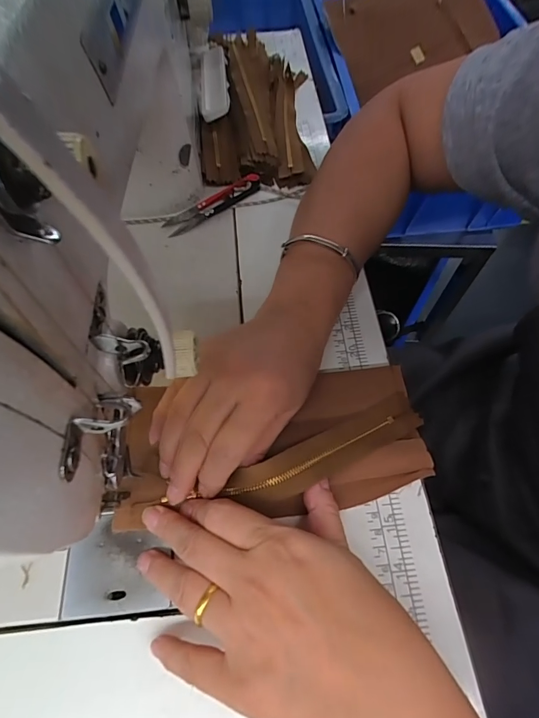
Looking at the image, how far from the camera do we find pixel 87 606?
0.746 feet

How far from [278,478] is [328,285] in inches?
5.51

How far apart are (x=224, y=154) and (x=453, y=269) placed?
619 millimetres

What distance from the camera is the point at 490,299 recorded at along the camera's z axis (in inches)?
41.81

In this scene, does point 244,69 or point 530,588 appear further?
point 244,69

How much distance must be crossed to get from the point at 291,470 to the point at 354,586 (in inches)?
2.97

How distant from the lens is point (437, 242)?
2.379 feet

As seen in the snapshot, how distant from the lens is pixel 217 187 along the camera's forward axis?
0.388 m

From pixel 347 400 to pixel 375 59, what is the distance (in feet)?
1.903

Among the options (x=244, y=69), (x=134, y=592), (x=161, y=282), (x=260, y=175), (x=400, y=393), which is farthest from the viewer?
(x=244, y=69)

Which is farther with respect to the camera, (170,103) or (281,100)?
(281,100)

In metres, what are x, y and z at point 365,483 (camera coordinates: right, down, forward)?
(0.064, 0.082, 0.255)

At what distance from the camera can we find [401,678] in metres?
0.161

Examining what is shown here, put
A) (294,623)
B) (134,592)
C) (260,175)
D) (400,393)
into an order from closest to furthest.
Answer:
(294,623) → (134,592) → (400,393) → (260,175)

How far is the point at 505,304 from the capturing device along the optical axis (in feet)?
3.502

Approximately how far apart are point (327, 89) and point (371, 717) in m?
0.768

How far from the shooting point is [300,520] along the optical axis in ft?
0.819

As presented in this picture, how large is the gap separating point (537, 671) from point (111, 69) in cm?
44.9

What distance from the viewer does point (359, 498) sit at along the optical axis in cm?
24.9

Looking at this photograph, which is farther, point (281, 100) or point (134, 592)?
point (281, 100)

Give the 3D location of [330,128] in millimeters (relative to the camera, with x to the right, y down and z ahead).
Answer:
(91, -342, 572)

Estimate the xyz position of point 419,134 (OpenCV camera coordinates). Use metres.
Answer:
(0.122, -0.183, 0.314)

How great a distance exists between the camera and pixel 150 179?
342mm
